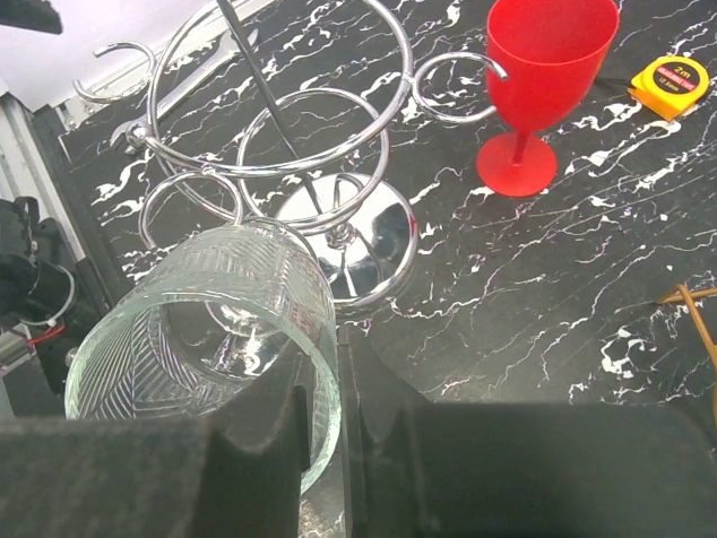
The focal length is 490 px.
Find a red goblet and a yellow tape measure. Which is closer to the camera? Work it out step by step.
Red goblet: pixel (551, 32), depth ≈ 36.9 cm
Yellow tape measure: pixel (671, 85), depth ≈ 46.0 cm
Compare the depths: 36.9 < 46.0
Answer: red goblet
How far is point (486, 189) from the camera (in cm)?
47.5
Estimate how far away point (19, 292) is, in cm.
42.3
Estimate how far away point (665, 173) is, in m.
0.450
